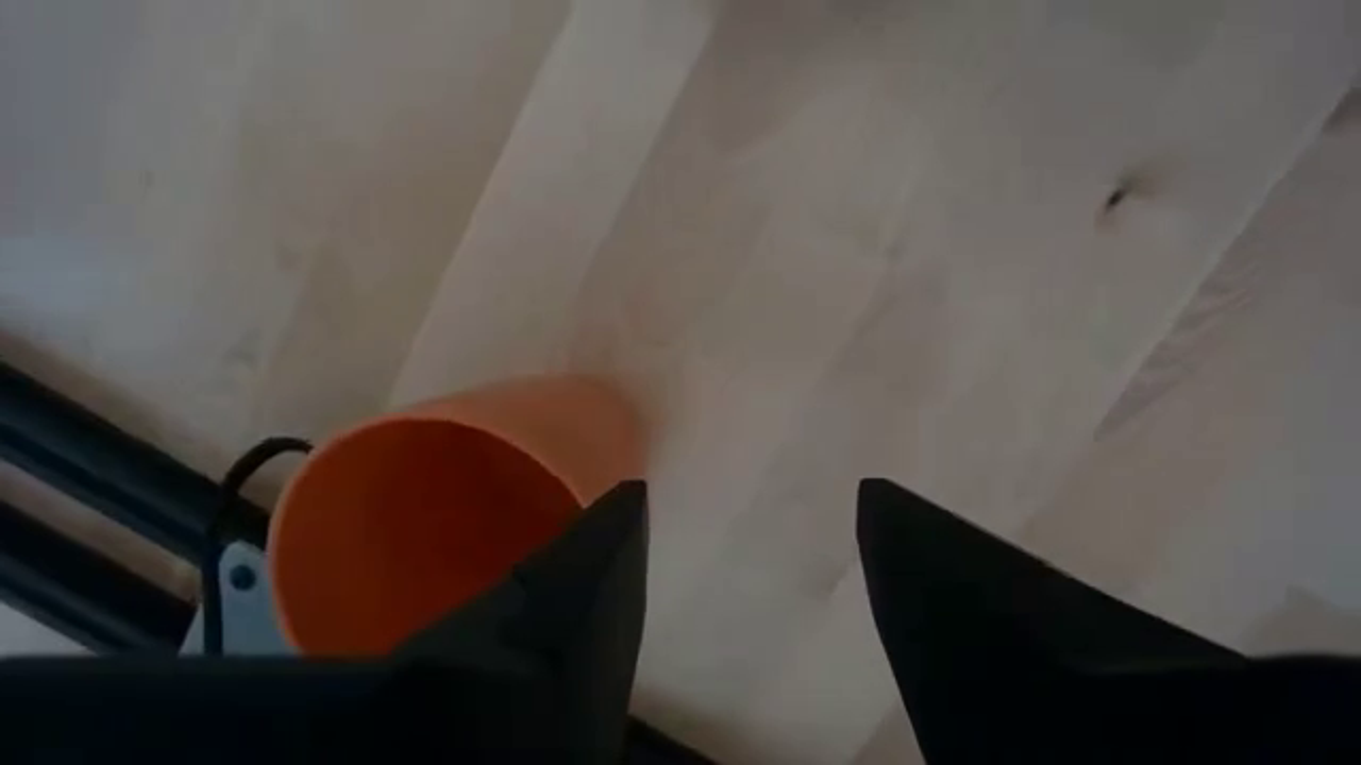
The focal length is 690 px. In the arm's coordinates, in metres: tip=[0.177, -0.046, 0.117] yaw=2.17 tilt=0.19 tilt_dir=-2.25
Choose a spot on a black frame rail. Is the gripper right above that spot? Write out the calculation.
Black frame rail: at (83, 457)
Where the gripper would land: (738, 380)
Gap right in the image ≈ -0.245 m
Gap up in the image ≈ -0.030 m
Image right, in the arm's axes = (cos(yaw), sin(yaw)) = (cos(2.17), sin(2.17)) = (-0.564, 0.826)
Image up, in the arm's axes = (-sin(yaw), cos(yaw)) = (-0.826, -0.564)
Move = gap right × image right + gap up × image up = -0.245 × (-0.564, 0.826) + (-0.030) × (-0.826, -0.564) = (0.163, -0.185) m
Target = tip + move = (0.177, -0.046) + (0.163, -0.185) = (0.340, -0.231) m
Length of the move = √(0.163² + (-0.185)²) = 0.247 m
Lined up (within 0.02 m)? 0.247 ≥ 0.02, so no
